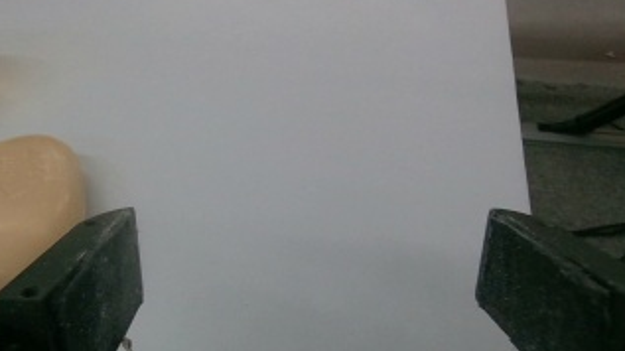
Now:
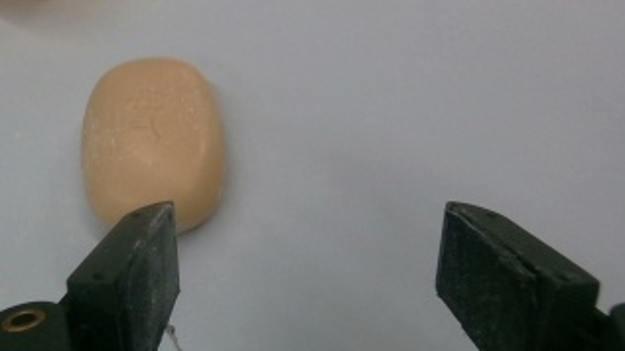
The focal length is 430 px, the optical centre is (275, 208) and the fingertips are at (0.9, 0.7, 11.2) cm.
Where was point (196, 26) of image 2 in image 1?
[69, 115]
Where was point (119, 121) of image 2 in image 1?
out of view
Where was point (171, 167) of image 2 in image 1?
[19, 217]
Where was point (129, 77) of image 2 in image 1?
out of view
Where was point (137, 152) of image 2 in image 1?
out of view
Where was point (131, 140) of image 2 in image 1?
out of view
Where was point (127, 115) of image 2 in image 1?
out of view
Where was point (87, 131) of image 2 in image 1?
out of view
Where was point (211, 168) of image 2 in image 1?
[69, 211]
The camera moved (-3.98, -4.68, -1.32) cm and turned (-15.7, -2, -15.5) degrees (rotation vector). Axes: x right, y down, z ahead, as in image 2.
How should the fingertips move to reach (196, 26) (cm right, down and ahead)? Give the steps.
Match in image 1: (69, 115)
Lens distortion: small
Corrected for the turn = (69, 115) rotated by (15.7, 2, 15.5) degrees = (115, -74)
Disparity in y = -74 - 26 = -100 px
Pixels from centre = -74 - 208 = -282 px
Depth = (focal length * move down - pixels from centre * move ahead) / disparity = (430 * (-4.68) - (-282) * (-1.32)) / (-100) = (-2012.4 - 372.24) / (-100) = -2384.64 / (-100) = 23.8 cm
Right of the camera = (x - centre x) * depth / focal length = (196 - 275) * 23.8 / 430 = -4.4 cm
Down from the camera = (y - centre y) * depth / focal length = (26 - 208) * 23.8 / 430 = -10.1 cm
Offset = (right, down, depth) - fingertips = (-4.4, -10.1, 23.8) - (0.9, 0.7, 11.2) = (-5.3, -10.8, 12.6) cm
Would closing now pinch that exact spot? no
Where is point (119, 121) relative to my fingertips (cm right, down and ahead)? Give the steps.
Match in image 1: out of view, so can't triangulate
Depth ~ 17.2 cm
Right of the camera = (x - centre x) * depth / focal length = (119 - 275) * 17.2 / 430 = -6.2 cm
Down from the camera = (y - centre y) * depth / focal length = (121 - 208) * 17.2 / 430 = -3.5 cm
Offset = (right, down, depth) - fingertips = (-6.2, -3.5, 17.2) - (0.9, 0.7, 11.2) = (-7.1, -4.2, 6.0) cm
Would closing now pinch that exact spot? no
